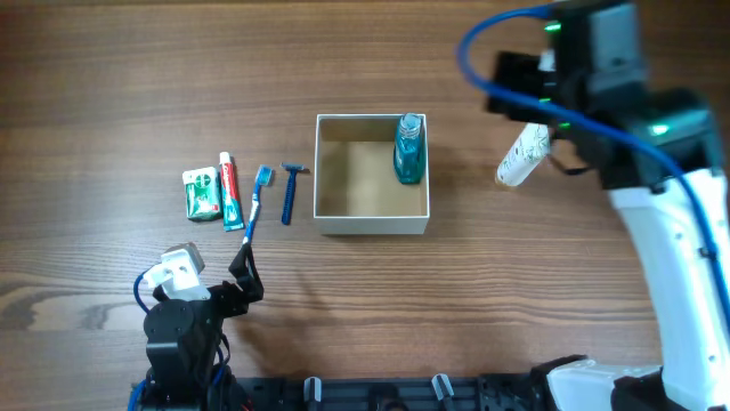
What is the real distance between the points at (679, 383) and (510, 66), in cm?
33.6
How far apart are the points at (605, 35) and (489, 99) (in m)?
0.18
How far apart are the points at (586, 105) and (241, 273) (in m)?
0.48
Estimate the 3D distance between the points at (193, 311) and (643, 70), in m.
0.52
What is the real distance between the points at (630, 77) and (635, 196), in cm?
10.2
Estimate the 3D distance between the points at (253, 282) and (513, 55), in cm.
44.4
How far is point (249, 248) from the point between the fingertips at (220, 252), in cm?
5.2
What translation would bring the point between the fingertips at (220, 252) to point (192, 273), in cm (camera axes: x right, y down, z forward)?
-4.3, 3.1, 0.0
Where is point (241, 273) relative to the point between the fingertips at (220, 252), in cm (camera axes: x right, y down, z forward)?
5.0, 2.1, -8.1
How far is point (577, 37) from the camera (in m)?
0.42
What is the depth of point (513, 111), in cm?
55.4
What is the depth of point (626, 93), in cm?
42.5
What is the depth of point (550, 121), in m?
0.51
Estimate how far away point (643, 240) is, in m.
0.41
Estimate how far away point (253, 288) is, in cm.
72.5
